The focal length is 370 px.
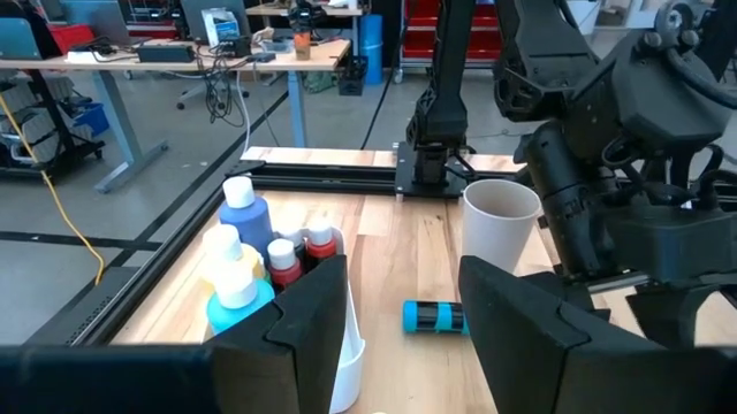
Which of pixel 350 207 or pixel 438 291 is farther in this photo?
pixel 350 207

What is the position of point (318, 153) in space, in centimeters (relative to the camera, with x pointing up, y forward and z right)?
(12.3, 80.4, -11.5)

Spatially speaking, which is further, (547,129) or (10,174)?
(10,174)

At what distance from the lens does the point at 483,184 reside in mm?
452

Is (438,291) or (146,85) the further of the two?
(146,85)

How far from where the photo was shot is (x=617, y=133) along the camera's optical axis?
0.223 meters

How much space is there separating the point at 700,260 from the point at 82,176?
3.143 m

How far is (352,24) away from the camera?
3698 millimetres

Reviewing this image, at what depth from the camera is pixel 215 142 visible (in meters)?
2.981

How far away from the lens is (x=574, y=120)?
0.256 meters

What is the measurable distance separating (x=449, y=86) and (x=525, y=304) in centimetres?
51.3

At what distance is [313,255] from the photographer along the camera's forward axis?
0.431 m

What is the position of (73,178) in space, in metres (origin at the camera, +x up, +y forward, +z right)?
(0.211, 2.464, -1.994)

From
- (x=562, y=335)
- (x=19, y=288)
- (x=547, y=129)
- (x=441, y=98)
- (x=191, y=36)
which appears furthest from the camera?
(x=191, y=36)

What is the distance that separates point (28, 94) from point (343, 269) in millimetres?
3045

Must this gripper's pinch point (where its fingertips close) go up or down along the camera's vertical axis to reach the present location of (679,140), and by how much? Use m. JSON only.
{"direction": "up", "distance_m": 0.057}

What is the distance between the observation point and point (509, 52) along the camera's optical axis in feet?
1.033

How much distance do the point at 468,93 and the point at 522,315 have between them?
13.698 ft

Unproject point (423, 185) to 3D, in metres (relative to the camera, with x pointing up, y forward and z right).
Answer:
(0.043, 0.658, 0.091)

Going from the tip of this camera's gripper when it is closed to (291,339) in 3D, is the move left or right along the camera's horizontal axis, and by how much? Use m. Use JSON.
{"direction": "left", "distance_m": 0.023}

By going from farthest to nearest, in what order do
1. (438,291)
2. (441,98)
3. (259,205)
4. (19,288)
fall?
(19,288)
(441,98)
(438,291)
(259,205)

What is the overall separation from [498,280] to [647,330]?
0.932 ft

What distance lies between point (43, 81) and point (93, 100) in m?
0.643

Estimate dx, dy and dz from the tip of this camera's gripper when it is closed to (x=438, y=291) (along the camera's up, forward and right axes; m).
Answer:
(-0.084, 0.365, 0.075)

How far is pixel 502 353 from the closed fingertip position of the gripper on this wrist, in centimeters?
3.7

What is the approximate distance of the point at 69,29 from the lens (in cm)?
203.2

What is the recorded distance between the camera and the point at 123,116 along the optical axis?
2.460 m
